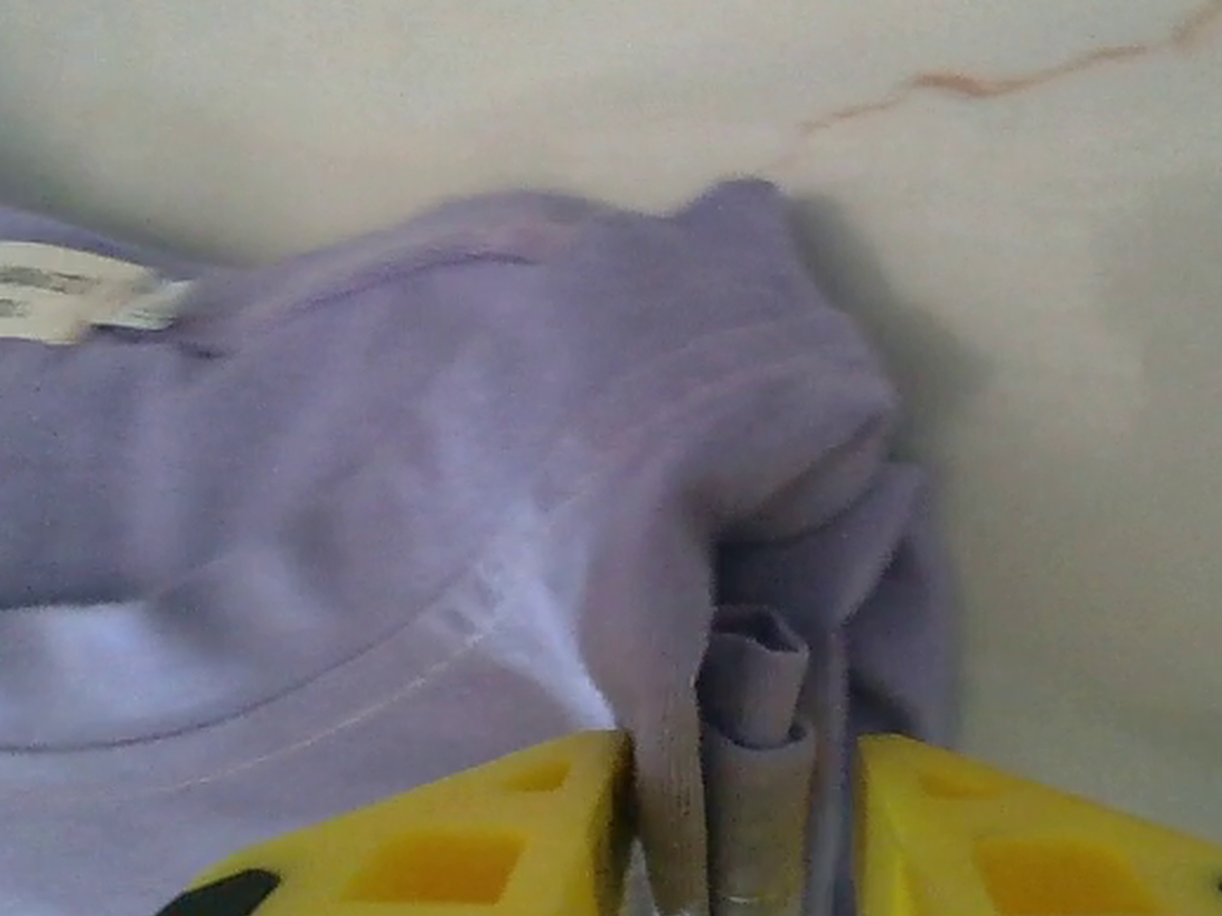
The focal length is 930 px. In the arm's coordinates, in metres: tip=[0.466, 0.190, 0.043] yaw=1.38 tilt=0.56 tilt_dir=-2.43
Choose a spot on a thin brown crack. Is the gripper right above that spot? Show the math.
Thin brown crack: pixel (954, 83)
Going straight down, the gripper lands at: (745, 775)
Offset right in the picture ≈ 0.014 m
Offset up in the picture ≈ 0.071 m
Picture right, in the arm's axes = (cos(yaw), sin(yaw)) = (cos(1.38), sin(1.38)) = (0.190, 0.982)
Picture up, in the arm's axes = (-sin(yaw), cos(yaw)) = (-0.982, 0.190)
Move = offset right × picture right + offset up × picture up = 0.014 × (0.190, 0.982) + 0.071 × (-0.982, 0.190) = (-0.067, 0.027) m
New position = tip + move = (0.466, 0.190) + (-0.067, 0.027) = (0.399, 0.217) m
Distance to move = √((-0.067)² + 0.027²) = 0.072 m
Lined up (within 0.02 m)? 0.072 ≥ 0.02, so no
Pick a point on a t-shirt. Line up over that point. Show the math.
T-shirt: pixel (340, 519)
Going straight down, the gripper lands at: (745, 775)
Offset right in the picture ≈ -0.059 m
Offset up in the picture ≈ 0.020 m
Picture right, in the arm's axes = (cos(yaw), sin(yaw)) = (cos(1.38), sin(1.38)) = (0.190, 0.982)
Picture up, in the arm's axes = (-sin(yaw), cos(yaw)) = (-0.982, 0.190)
Move = offset right × picture right + offset up × picture up = -0.059 × (0.190, 0.982) + 0.020 × (-0.982, 0.190) = (-0.031, -0.054) m
New position = tip + move = (0.466, 0.190) + (-0.031, -0.054) = (0.435, 0.136) m
Distance to move = √((-0.031)² + (-0.054)²) = 0.062 m
Lined up before moving (within 0.02 m)? 0.062 ≥ 0.02, so no
